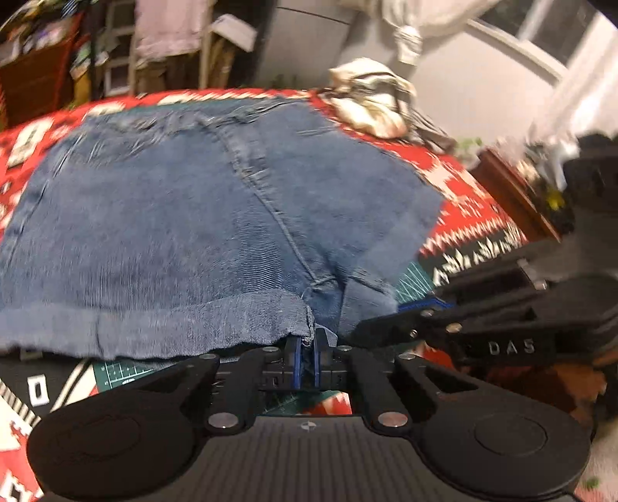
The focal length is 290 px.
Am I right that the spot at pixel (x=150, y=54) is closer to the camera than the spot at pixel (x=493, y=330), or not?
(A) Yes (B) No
(B) No
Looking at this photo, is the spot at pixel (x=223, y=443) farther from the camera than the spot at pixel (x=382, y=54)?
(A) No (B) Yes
(A) No
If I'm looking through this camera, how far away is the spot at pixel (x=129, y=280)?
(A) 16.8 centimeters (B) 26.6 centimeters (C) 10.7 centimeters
(A) 16.8 centimeters
